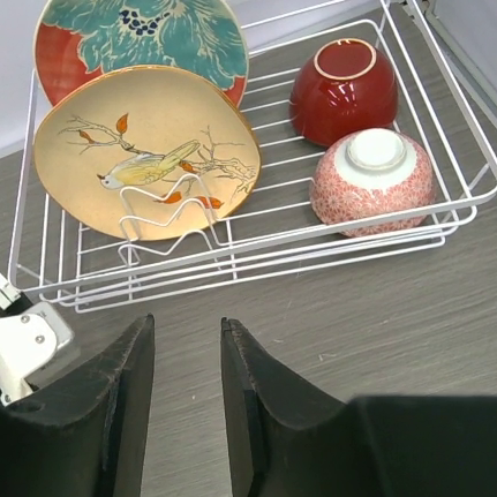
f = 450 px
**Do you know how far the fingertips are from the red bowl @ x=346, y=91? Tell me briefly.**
From the end effector fingertips to the red bowl @ x=346, y=91 it is 381 millimeters.

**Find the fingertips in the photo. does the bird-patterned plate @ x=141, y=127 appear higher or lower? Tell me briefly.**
In the photo, the bird-patterned plate @ x=141, y=127 appears higher than the fingertips.

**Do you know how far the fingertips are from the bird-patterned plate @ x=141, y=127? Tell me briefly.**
From the end effector fingertips to the bird-patterned plate @ x=141, y=127 it is 285 millimeters.

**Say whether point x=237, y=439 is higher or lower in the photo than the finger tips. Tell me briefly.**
In the photo, point x=237, y=439 appears lower than the finger tips.

